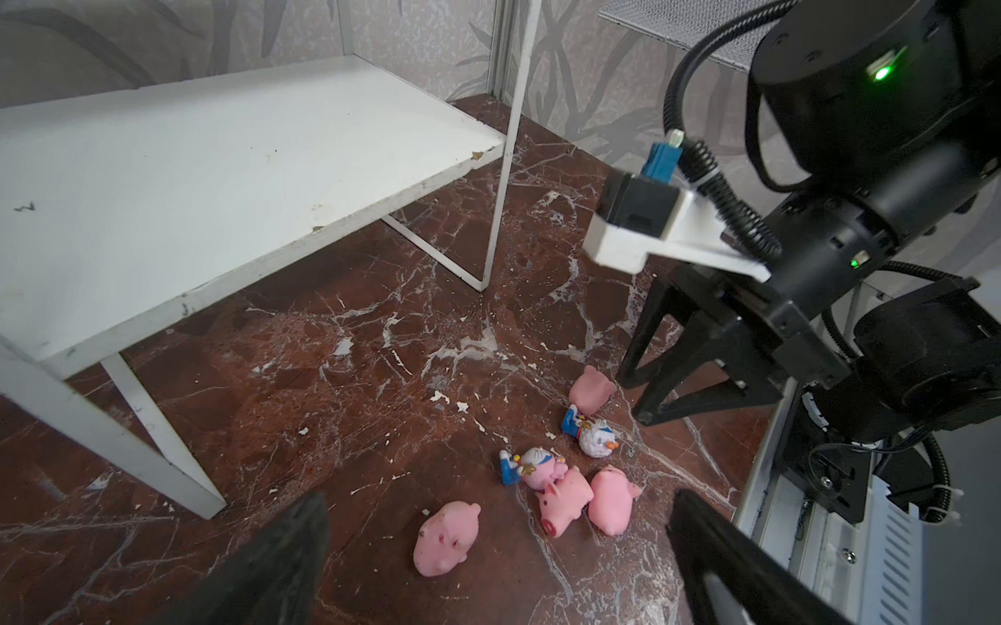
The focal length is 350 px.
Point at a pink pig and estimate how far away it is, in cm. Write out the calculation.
Position in the image: (564, 498)
Endpoints: (541, 519), (587, 483)
Apparent size = √((587 - 541)² + (519 - 483)²) = 58 px
Real size ≈ 4.2 cm
Depth = focal length · real size / apparent size = 350 · 4.2 / 58 = 25.3 cm
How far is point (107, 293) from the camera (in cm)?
14.0
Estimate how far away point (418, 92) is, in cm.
31.3
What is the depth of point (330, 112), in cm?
26.5
